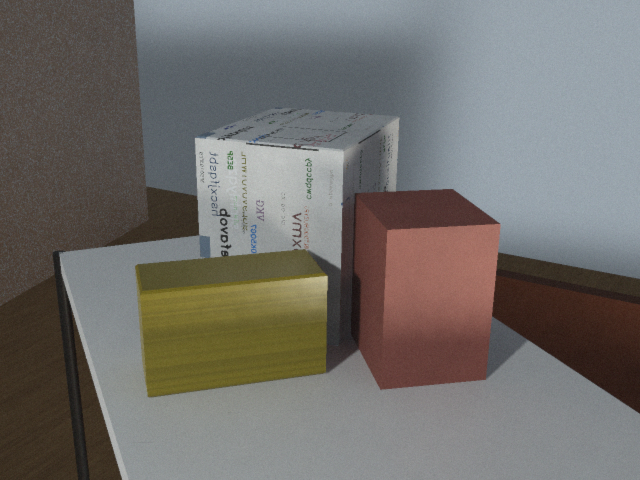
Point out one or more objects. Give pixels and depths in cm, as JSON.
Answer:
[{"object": "box", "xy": [294, 189], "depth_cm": 35.0}]

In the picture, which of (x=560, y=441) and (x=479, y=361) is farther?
(x=479, y=361)

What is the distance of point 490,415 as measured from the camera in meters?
0.312

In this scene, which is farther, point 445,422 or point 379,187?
point 379,187

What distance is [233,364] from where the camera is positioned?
12.87 inches

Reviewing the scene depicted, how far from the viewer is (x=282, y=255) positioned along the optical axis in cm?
34.6

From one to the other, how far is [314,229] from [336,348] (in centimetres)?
6.1

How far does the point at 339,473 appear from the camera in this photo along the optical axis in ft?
0.899

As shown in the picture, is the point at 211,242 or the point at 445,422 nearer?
the point at 445,422

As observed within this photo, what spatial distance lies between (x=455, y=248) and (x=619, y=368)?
1.700 feet

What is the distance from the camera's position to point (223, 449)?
0.942ft

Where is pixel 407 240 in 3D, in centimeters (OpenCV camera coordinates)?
(3.6, 0.0, 30.9)

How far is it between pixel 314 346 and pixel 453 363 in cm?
6.2

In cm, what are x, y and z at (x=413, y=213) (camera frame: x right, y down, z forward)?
(4.1, -1.2, 32.8)

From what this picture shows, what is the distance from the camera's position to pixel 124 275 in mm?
453

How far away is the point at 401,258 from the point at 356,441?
76mm

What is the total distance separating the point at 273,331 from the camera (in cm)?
32.7

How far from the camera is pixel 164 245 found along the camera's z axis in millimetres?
504
